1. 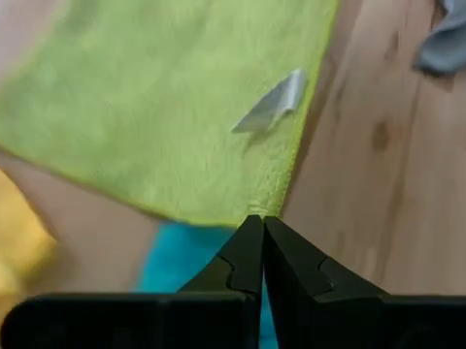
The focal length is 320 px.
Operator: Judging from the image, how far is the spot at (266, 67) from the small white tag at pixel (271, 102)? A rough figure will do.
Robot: Approximately 4 centimeters
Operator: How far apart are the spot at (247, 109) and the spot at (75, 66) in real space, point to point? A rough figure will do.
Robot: Approximately 14 centimeters
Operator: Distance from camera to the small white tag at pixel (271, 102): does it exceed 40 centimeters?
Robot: No
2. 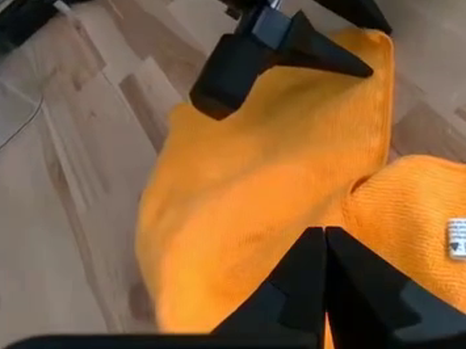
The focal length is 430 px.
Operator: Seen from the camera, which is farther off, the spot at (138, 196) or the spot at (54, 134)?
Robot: The spot at (54, 134)
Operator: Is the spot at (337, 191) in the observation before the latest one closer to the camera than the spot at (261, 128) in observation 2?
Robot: Yes
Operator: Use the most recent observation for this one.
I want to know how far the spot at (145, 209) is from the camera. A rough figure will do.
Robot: Approximately 33 centimeters
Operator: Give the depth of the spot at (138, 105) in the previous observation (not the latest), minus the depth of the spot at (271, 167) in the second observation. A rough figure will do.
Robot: -4 centimeters
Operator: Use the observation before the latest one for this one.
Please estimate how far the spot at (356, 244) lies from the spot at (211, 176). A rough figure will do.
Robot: Approximately 13 centimeters
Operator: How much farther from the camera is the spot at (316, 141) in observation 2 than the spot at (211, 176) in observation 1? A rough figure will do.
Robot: 4 centimeters
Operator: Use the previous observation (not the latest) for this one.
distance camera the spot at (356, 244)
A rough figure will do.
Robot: Approximately 26 centimeters
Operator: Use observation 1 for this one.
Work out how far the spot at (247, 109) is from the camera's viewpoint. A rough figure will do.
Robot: Approximately 27 centimeters
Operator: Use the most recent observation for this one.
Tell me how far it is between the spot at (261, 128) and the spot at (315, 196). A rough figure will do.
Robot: Approximately 7 centimeters
